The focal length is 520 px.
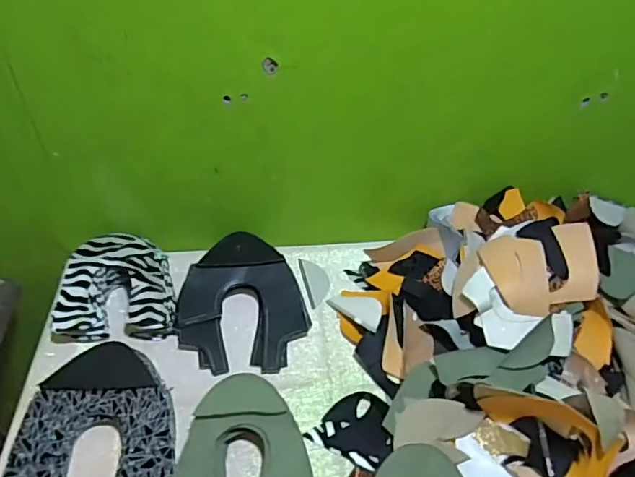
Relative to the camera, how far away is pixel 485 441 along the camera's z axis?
65.9 centimetres

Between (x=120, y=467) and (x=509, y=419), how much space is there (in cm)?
49.0

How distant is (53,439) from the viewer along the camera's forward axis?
64.2cm

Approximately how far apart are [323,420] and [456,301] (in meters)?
0.261

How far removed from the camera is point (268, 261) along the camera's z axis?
824 millimetres

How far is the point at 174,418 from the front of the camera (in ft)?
2.275

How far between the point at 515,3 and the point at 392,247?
39.5 cm

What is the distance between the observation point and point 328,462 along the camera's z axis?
0.659m

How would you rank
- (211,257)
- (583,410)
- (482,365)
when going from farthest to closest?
(211,257) > (482,365) > (583,410)

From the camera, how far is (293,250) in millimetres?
904

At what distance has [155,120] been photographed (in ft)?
2.383

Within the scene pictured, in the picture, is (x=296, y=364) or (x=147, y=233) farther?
(x=147, y=233)

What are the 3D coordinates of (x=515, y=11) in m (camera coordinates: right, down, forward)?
(0.250, -0.285, 0.659)

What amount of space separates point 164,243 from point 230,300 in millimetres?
163

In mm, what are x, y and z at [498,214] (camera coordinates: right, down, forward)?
(290, -39, 835)

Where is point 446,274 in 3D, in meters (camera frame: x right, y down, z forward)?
(0.206, 0.057, 0.835)

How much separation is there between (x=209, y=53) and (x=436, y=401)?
53.8cm

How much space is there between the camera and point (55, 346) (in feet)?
2.501

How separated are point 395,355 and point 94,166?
0.520m

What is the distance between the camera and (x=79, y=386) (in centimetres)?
67.4

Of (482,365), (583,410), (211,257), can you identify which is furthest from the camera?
(211,257)

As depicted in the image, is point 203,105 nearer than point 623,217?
Yes

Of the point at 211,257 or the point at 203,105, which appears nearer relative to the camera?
the point at 203,105
